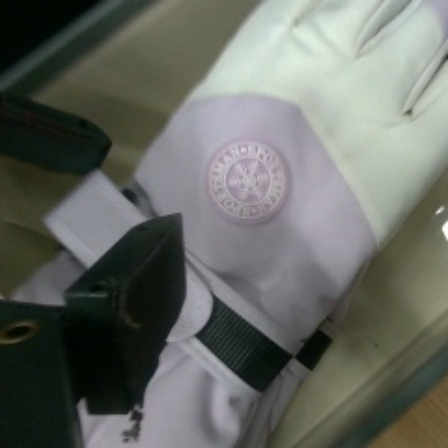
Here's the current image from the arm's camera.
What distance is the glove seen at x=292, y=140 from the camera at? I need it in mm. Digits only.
145
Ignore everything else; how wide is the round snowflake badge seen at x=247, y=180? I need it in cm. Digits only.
2.7
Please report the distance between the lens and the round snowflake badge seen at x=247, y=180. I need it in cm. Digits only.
14.2
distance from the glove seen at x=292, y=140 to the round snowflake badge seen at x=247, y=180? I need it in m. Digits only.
0.022
